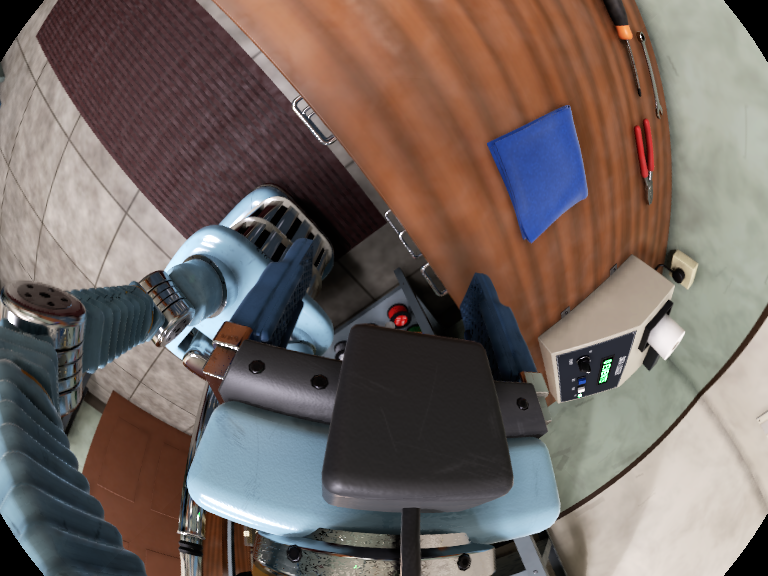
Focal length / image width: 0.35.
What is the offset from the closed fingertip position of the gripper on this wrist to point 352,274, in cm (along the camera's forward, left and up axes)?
(108.6, 15.1, 5.5)

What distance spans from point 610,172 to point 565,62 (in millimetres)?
190

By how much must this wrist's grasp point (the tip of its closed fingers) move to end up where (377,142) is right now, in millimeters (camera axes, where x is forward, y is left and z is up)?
(71, 11, 130)

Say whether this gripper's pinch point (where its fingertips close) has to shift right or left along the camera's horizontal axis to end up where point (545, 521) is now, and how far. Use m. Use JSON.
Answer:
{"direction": "right", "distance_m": 0.036}

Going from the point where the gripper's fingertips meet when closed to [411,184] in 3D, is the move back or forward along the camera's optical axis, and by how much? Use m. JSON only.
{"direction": "forward", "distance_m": 0.101}

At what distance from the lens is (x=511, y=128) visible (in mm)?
239

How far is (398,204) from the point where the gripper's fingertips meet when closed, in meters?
0.136

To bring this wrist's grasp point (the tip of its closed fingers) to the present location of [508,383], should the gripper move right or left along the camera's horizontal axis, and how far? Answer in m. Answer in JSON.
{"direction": "right", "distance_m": 0.035}

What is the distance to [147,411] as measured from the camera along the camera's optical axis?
4.996ft

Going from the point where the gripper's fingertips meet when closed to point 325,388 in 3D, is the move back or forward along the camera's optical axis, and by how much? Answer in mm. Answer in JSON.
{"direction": "back", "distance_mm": 93}

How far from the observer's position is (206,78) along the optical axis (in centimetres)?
63.4

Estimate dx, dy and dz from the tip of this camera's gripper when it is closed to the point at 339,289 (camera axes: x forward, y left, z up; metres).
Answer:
(1.115, 0.218, -0.015)

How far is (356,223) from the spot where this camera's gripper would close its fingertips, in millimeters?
995

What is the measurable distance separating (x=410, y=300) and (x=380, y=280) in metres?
0.272

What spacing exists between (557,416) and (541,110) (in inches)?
39.34

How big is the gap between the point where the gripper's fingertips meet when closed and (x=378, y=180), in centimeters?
13.5

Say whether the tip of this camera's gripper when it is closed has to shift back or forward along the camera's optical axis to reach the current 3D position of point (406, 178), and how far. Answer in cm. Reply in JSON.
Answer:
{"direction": "forward", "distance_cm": 9.6}

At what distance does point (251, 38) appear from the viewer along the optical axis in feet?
0.476

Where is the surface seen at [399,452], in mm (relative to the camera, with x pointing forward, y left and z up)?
(35, -2, -25)

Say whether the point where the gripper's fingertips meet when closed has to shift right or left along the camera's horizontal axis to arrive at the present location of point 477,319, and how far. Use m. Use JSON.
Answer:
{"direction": "right", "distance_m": 0.045}
